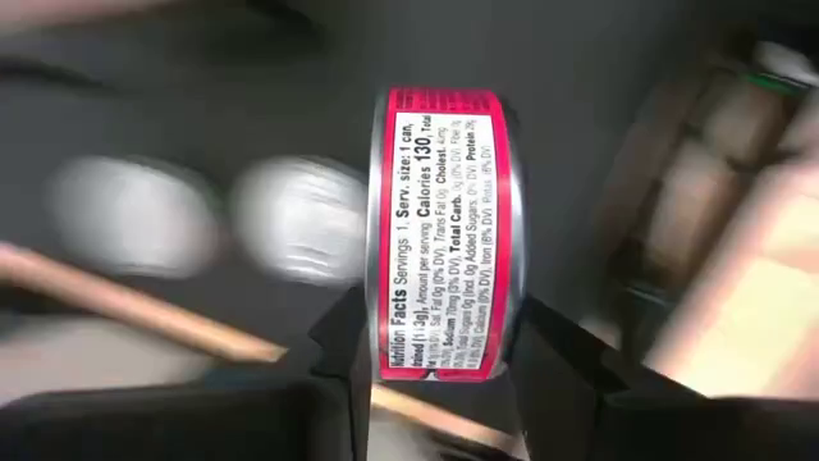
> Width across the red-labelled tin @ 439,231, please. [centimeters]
Around 3.1 centimeters.
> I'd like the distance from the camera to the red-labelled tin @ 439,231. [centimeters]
Around 8.2 centimeters.
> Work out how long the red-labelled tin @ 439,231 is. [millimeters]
Around 67 millimeters.
